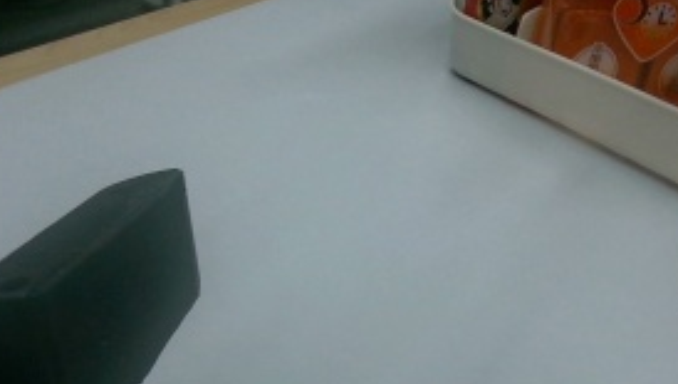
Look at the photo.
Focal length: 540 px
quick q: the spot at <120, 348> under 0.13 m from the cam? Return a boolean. True
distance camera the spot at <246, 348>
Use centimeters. Along the camera's viewing axis, the spot at <246, 348> is 22.7 cm out.
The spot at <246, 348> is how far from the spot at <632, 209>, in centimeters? The Euclidean distance from the spot at <632, 209> to the spot at <246, 348> measures 22.8 cm.
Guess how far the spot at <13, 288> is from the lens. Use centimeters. The spot at <13, 288> appears at a camera distance of 6.3 cm.
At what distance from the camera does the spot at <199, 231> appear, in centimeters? The spot at <199, 231> is at a depth of 27.9 cm.
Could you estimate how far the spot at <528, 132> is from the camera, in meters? The camera is separated from the spot at <528, 132> by 0.351 m.
